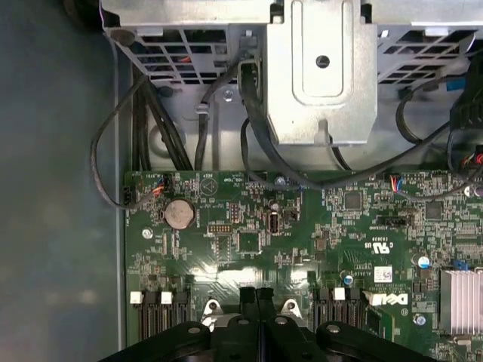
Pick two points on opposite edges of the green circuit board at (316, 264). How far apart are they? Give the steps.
Real size ≈ 24.9 cm
Edges: (125, 259), (474, 269)
Size in the image = √((474 - 125)² + (269 - 259)²) = 349 px
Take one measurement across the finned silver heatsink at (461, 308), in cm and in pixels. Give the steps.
Real size ≈ 4.4 cm
Edges: (461, 271), (461, 333)
Size in the image = 333 - 271 = 62 px
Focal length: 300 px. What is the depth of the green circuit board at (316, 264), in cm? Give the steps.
Depth = focal length · real size / size in the image = 300 · 24.9 / 349 = 21.4 cm
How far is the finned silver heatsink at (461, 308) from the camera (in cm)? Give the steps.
Depth = focal length · real size / size in the image = 300 · 4.4 / 62 = 21.3 cm
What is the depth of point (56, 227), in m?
0.14
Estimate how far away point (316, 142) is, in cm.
13.1
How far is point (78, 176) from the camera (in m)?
0.16
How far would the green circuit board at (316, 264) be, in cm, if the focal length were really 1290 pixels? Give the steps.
Depth = focal length · real size / size in the image = 1290 · 24.9 / 349 = 92.0 cm
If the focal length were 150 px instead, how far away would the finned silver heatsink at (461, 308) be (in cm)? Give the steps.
Depth = focal length · real size / size in the image = 150 · 4.4 / 62 = 10.6 cm
